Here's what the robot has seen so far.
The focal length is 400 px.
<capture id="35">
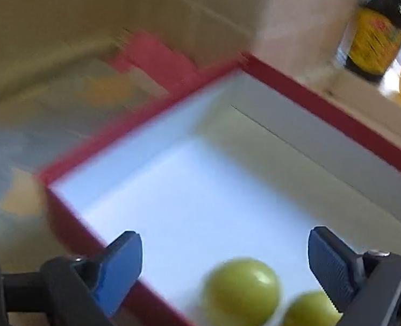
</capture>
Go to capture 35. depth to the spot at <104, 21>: 458 millimeters
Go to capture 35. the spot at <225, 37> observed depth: 382 millimeters
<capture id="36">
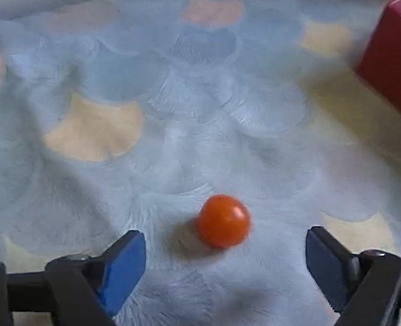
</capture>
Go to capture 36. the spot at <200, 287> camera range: 166 millimeters
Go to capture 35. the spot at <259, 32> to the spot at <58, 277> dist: 317 millimeters
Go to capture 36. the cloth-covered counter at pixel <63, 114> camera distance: 209 millimeters
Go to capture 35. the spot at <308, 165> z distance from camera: 364 millimeters
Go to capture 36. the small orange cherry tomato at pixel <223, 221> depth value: 170 millimeters
